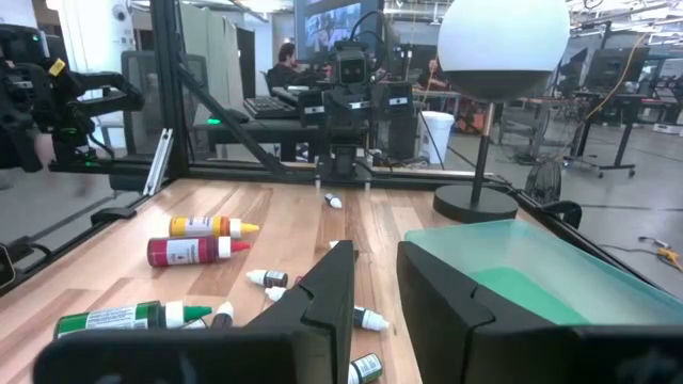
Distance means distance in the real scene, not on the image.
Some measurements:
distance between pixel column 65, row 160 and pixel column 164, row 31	36.9cm
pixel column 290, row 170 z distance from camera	79.6cm
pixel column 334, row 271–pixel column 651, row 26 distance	564.7cm
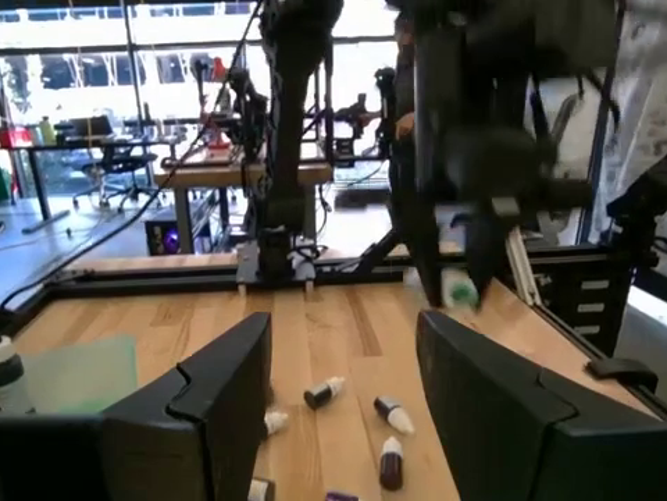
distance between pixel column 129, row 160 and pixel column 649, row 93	369.2cm
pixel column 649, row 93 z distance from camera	254.4cm
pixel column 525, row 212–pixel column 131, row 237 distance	363.8cm
